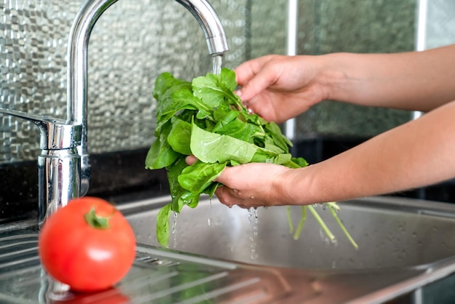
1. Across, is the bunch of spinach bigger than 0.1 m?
Yep
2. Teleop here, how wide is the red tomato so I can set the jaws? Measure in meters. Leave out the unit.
0.085
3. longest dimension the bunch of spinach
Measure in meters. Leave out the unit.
0.275
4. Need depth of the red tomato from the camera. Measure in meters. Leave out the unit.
0.967
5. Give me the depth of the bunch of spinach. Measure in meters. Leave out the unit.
1.151
